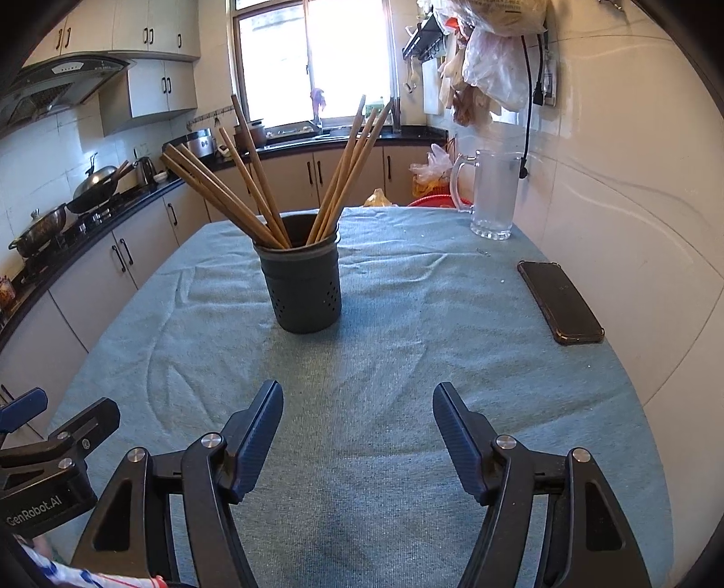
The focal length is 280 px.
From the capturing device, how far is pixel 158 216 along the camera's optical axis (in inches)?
41.13

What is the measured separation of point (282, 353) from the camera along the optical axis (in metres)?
0.266

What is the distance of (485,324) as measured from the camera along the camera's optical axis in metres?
0.279

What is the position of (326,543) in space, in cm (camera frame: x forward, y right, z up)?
(13.2, -2.0, -14.9)

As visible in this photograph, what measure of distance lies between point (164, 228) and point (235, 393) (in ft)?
4.315

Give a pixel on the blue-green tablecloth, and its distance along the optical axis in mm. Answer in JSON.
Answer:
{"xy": [407, 339], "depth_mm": 270}

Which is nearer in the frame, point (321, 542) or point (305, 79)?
point (321, 542)

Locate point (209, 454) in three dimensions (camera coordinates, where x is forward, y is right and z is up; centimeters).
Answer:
(6.4, -4.2, -4.1)

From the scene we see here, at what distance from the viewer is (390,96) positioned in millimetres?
1449

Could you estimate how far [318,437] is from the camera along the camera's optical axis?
19.6 centimetres

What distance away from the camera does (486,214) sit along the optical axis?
42.8 centimetres

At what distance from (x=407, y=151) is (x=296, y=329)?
52.26 inches

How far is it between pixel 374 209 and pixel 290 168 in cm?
104.4

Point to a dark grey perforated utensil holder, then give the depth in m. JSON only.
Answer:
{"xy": [302, 281], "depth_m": 0.242}

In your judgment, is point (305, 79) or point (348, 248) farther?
point (305, 79)

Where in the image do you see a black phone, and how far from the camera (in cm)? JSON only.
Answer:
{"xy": [560, 302], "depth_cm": 28.4}

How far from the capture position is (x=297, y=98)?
1.540 meters

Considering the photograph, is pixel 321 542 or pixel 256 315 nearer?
pixel 321 542

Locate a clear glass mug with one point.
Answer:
[491, 199]

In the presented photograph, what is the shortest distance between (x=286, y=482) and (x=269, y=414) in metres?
0.112

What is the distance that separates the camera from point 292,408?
0.218 metres
